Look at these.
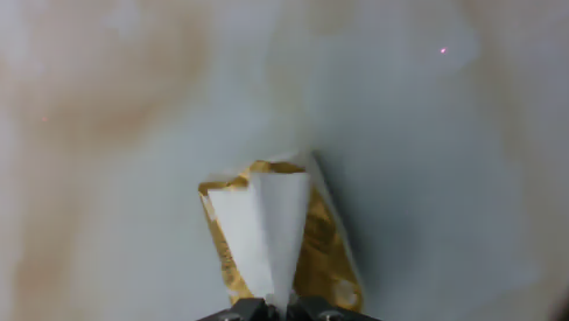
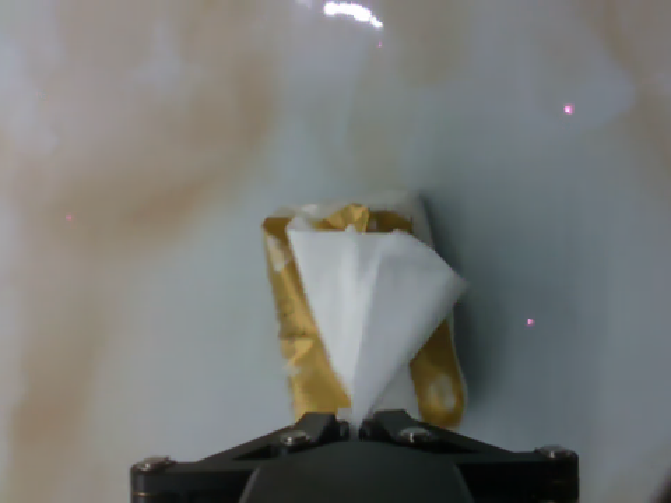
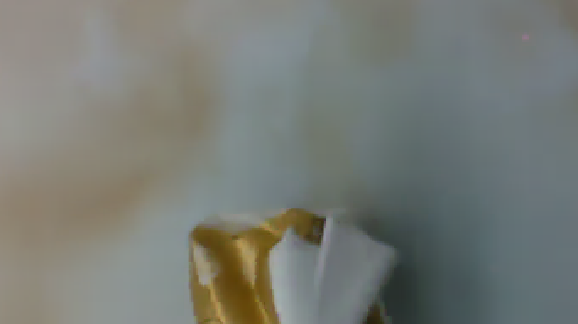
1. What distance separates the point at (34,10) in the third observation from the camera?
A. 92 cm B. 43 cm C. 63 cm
B.
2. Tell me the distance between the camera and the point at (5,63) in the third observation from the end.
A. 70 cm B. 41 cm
B.
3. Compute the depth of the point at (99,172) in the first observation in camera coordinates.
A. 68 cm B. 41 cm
B.
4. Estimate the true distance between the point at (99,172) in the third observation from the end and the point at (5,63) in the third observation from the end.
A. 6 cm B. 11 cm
B.
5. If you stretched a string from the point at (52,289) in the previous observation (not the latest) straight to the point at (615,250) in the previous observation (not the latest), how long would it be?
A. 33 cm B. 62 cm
A.
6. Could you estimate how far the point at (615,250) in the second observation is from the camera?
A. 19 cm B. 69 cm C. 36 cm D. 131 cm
C.
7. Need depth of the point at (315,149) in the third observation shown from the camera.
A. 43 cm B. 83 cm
A.
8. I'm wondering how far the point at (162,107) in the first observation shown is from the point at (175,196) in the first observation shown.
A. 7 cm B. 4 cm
A.
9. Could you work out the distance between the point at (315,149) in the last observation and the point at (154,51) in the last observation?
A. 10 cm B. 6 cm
A.
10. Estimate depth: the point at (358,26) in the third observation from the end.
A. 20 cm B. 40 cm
B.
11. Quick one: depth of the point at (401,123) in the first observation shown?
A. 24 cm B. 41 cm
B.
